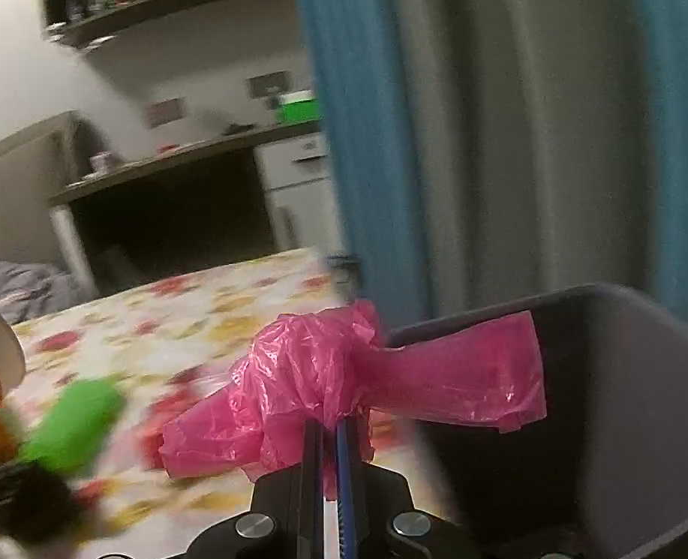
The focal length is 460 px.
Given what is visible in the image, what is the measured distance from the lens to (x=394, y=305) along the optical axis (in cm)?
96.6

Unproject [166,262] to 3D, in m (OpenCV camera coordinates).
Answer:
(-0.673, -0.074, 1.675)

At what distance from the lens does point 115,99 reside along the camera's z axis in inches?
67.13

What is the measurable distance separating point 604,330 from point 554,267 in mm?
81

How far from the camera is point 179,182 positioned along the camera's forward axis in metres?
1.52

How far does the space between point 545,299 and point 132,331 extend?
1.511 ft

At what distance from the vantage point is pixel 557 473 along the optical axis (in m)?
0.41

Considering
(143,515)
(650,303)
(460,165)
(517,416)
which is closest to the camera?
(517,416)

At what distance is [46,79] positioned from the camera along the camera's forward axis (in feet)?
5.20

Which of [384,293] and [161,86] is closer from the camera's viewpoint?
[384,293]

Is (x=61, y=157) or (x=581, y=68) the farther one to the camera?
(x=61, y=157)

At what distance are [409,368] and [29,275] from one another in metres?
1.70

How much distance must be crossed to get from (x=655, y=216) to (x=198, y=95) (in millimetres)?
1850

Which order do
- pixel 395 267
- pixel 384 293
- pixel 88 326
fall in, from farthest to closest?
pixel 384 293 → pixel 395 267 → pixel 88 326

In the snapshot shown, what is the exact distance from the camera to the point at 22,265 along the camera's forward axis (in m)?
1.48

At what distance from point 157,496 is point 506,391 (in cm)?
24.4

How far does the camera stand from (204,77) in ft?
5.80

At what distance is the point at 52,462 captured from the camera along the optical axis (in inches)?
11.11

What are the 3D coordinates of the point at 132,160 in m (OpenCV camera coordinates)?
(-0.900, -0.530, 1.808)

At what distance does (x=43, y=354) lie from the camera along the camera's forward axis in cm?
51.6

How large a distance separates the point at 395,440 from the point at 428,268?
0.37 m

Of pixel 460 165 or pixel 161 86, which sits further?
pixel 161 86

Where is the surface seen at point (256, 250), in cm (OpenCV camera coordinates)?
(-29.7, -10.2, 157.2)
